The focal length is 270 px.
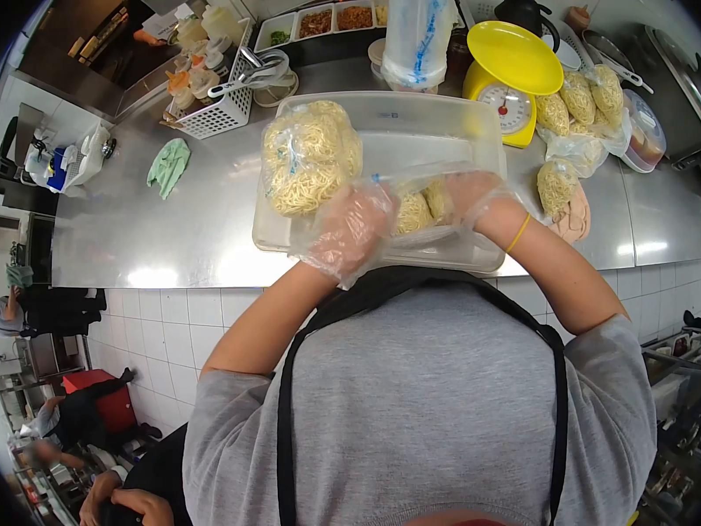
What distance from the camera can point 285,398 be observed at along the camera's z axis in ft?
0.543

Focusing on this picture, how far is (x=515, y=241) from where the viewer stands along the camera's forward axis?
23.6 centimetres

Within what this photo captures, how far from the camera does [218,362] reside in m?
0.278

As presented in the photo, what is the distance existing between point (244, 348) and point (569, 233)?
1.794ft

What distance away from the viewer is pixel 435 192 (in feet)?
1.215

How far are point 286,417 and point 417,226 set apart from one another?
0.301 metres

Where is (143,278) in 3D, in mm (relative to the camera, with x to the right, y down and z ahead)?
(-1615, 114, 1633)

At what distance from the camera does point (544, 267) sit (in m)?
0.222

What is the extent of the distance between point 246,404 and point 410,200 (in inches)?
13.02

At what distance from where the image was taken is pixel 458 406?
14.5 centimetres

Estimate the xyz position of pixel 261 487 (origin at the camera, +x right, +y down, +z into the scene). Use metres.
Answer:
(-0.059, 0.144, 0.121)

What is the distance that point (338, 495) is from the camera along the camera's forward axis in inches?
4.44

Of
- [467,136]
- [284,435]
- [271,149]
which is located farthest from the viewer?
[467,136]

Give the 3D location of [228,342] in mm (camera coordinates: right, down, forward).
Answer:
(-146, 94, 288)

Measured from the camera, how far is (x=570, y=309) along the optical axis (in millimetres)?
212

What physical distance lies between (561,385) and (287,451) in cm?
18.9

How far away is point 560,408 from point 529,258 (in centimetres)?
15.9

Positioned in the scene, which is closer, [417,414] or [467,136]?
[417,414]

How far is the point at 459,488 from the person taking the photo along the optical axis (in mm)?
103

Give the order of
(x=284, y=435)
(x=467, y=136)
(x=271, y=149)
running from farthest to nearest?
(x=467, y=136) > (x=271, y=149) > (x=284, y=435)

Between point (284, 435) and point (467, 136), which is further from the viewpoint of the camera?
point (467, 136)

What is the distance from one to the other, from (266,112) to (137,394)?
2615mm
